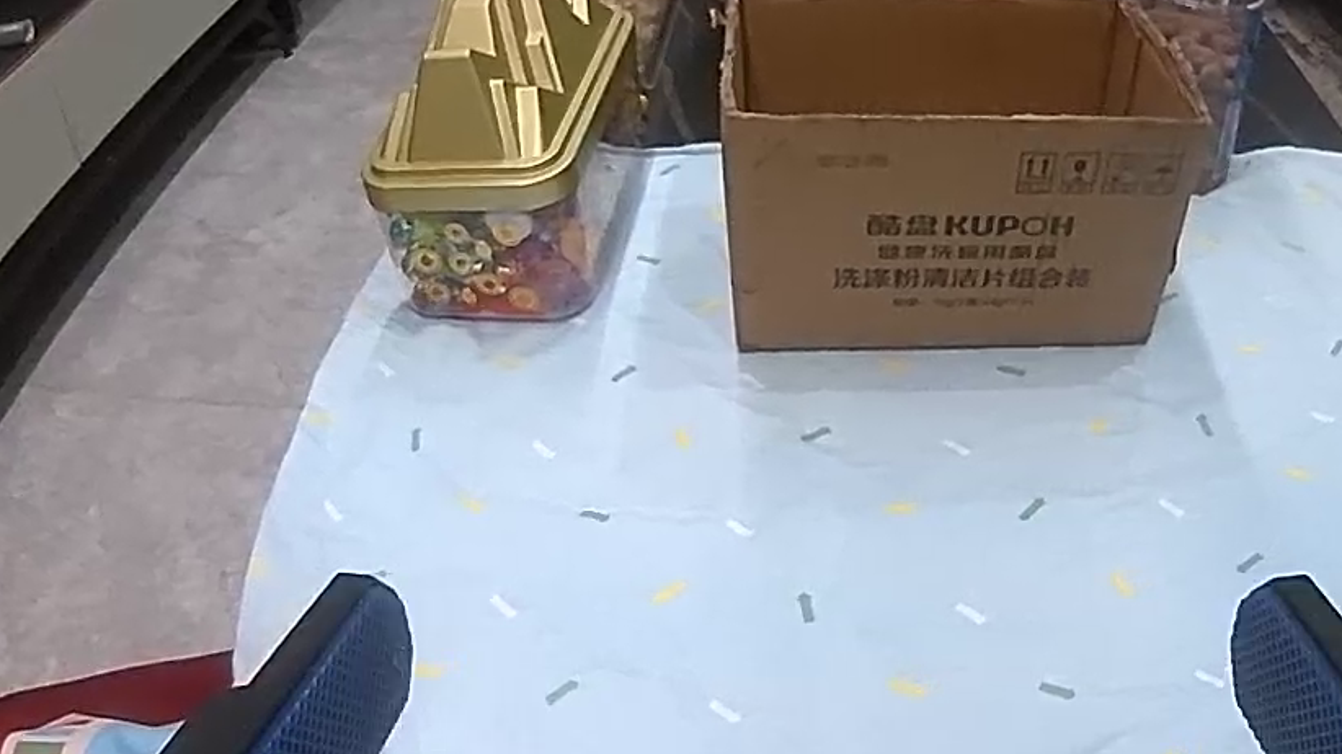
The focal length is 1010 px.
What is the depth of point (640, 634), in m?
0.417
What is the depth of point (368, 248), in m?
1.291
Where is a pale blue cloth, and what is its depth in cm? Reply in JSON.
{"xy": [929, 578], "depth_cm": 44.0}
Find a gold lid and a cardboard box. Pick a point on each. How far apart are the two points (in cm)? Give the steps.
Gold lid: pixel (502, 170), depth: about 50.5 cm
Cardboard box: pixel (962, 170), depth: about 46.8 cm
Gap across the image: about 23.4 cm
Depth gap = 50.5 - 46.8 = 3.7 cm
Straight-line distance = sqrt(gap across the image^2 + depth gap^2) = sqrt(23.4^2 + 3.7^2) = 23.7 cm
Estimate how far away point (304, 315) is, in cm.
118.8
